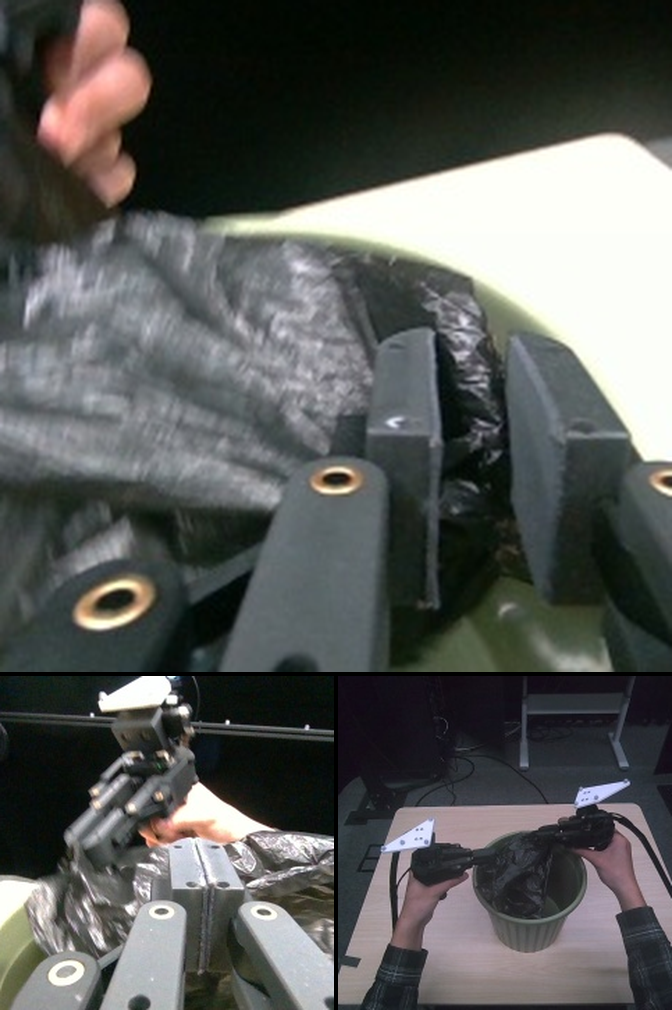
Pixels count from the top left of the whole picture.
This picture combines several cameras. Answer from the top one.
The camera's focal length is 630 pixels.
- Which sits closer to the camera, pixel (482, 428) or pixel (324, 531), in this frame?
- pixel (324, 531)
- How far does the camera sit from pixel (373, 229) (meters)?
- 0.536 m
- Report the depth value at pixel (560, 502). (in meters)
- 0.071 m
